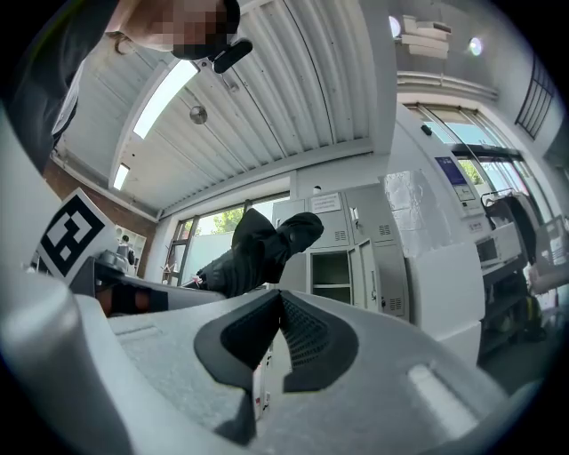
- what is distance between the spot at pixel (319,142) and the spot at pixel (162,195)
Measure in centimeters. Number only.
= 372
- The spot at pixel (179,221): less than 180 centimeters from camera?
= Nope.
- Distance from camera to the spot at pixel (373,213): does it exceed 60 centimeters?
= Yep.
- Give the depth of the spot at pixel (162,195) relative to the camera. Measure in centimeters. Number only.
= 266
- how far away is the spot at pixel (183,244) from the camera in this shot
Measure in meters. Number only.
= 2.86
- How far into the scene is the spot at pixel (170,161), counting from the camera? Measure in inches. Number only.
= 71
